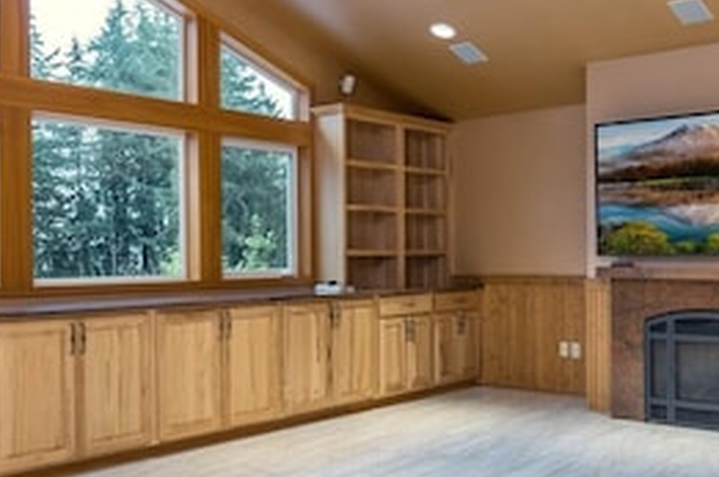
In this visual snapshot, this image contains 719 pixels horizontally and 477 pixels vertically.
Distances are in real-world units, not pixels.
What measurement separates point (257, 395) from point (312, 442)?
20.1 inches

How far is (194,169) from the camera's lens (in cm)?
624

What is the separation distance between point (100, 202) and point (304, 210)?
5.91 feet

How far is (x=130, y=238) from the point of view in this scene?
19.3 feet

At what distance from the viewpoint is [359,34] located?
6.91 meters

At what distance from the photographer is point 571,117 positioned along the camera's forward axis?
7250 millimetres

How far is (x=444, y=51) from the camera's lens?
22.5 feet

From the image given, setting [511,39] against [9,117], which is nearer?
[9,117]

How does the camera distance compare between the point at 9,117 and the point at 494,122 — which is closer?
the point at 9,117

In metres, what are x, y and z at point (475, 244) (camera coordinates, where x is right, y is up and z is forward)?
(1.07, -0.05, 7.94)

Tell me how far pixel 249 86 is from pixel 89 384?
2.77m

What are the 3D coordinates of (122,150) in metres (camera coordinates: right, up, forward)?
(-1.56, 0.58, 5.87)

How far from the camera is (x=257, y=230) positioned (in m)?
6.74

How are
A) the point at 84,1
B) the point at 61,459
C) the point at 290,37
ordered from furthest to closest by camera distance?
the point at 290,37 → the point at 84,1 → the point at 61,459

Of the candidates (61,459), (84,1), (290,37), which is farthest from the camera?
(290,37)

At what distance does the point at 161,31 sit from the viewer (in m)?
6.15

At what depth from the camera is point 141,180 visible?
5.97 metres

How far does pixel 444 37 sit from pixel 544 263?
2134 millimetres

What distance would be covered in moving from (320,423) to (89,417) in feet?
5.86

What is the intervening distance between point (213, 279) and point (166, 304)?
0.73 meters

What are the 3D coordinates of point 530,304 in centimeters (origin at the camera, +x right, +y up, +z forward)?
(149, -57, 748)

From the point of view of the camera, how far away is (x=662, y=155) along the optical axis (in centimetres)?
604
